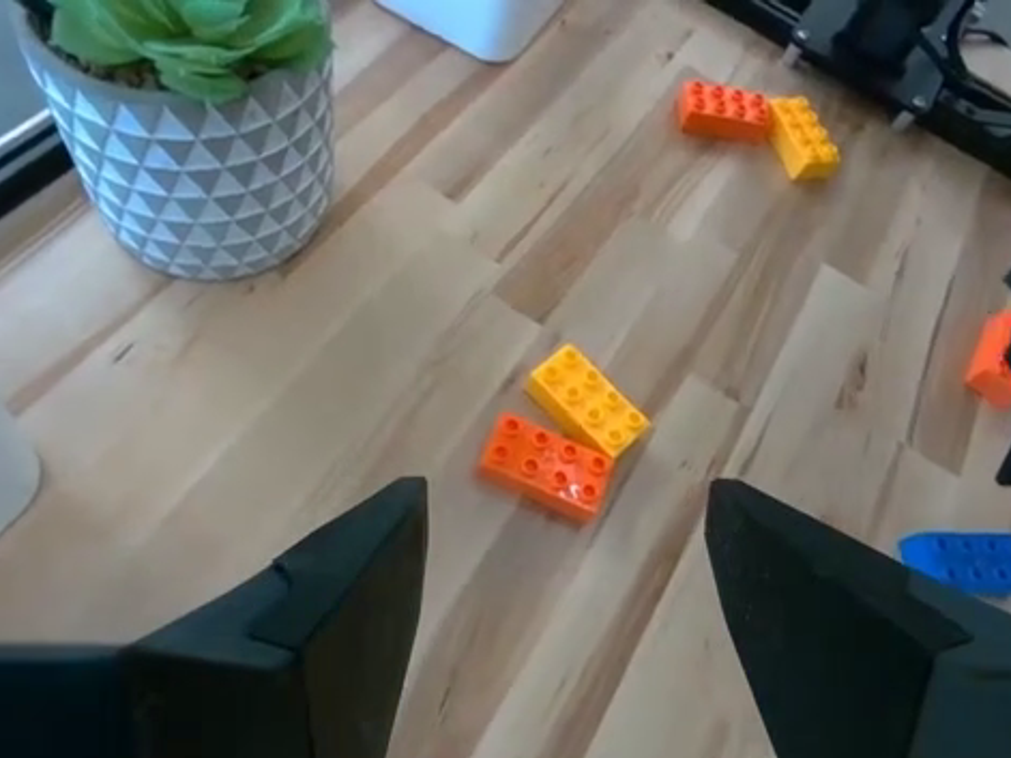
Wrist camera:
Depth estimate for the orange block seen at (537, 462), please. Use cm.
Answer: 34.9 centimeters
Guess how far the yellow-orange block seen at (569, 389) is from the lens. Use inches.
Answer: 14.7 inches
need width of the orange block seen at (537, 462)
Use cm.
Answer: 3.5 centimeters
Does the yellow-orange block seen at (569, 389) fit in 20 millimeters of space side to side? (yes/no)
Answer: no
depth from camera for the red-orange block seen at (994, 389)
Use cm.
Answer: 45.1 centimeters
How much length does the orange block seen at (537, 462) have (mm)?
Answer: 63 millimeters
